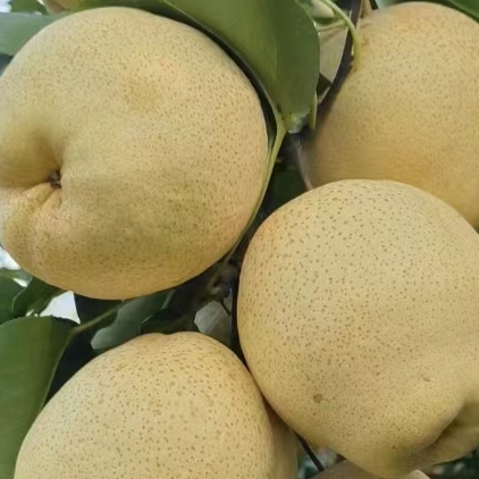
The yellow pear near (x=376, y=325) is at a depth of 0.437 m.
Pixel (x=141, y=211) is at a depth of 0.437 m.
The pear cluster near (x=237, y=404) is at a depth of 0.454 m.
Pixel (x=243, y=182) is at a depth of 0.455 m.
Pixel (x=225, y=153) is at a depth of 0.447 m.
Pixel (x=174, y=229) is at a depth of 0.444 m.
